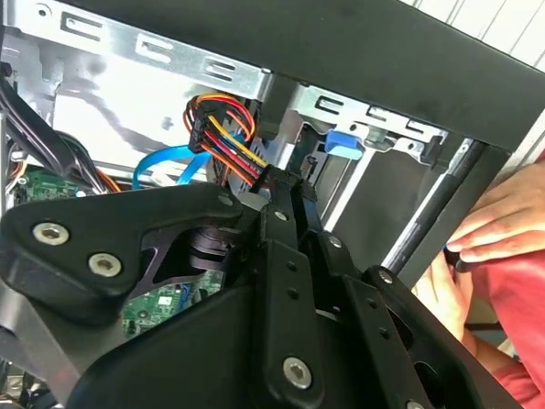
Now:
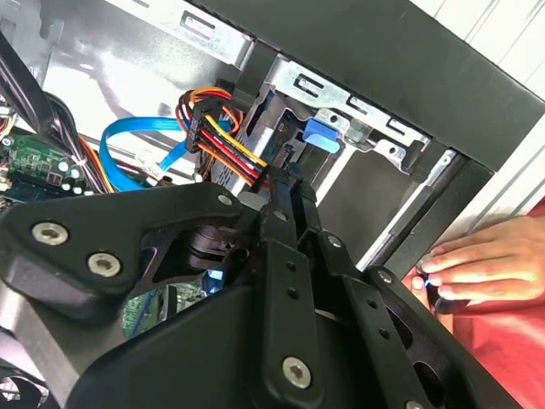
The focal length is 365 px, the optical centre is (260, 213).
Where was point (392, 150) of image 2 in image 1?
[411, 146]
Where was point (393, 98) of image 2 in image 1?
[411, 104]
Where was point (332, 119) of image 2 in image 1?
[352, 128]
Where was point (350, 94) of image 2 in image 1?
[369, 106]
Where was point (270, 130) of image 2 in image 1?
[291, 146]
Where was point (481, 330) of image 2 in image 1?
[496, 277]
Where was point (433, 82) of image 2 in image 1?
[448, 82]
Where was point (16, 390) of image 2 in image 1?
hidden
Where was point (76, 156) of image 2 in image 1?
[97, 188]
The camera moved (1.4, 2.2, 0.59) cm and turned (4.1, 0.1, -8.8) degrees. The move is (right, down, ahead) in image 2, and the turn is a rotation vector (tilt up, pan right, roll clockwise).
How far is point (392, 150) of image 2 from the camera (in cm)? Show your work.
Same point in image 1: (411, 146)
Lens distortion: small
Corrected for the turn = (411, 146) rotated by (-4.1, -0.1, 8.8) degrees = (415, 196)
Disparity in y = 196 - 150 = 46 px
Pixels from centre = 196 - 213 = -17 px
Depth = (focal length * move down - pixels from centre * move ahead) / disparity = (365 * 2.2 - (-17) * 0.59) / 46 = (803 - (-10.03)) / 46 = 813.03 / 46 = 17.7 cm
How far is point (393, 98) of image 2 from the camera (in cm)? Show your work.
Same point in image 1: (411, 104)
Lens distortion: small
Corrected for the turn = (411, 104) rotated by (-4.1, -0.1, 8.8) degrees = (420, 156)
Disparity in y = 156 - 98 = 58 px
Pixels from centre = 156 - 213 = -57 px
Depth = (focal length * move down - pixels from centre * move ahead) / disparity = (365 * 2.2 - (-57) * 0.59) / 58 = (803 - (-33.63)) / 58 = 836.63 / 58 = 14.4 cm
